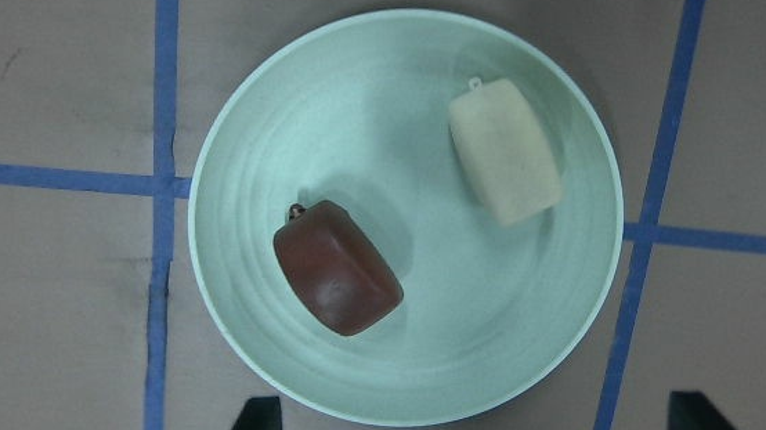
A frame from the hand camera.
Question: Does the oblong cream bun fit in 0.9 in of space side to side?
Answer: no

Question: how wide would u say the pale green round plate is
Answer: 7.8 in

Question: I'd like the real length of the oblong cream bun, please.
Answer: 2.7 in

